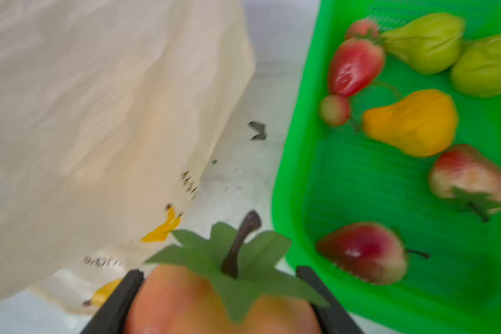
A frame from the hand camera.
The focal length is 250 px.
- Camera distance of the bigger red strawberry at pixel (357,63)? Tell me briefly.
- In camera coordinates, the bigger red strawberry at pixel (357,63) has a depth of 303 mm.
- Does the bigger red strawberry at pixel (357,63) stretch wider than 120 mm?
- no
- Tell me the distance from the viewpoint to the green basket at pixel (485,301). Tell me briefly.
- The z-distance from the camera to the green basket at pixel (485,301) is 235 mm.
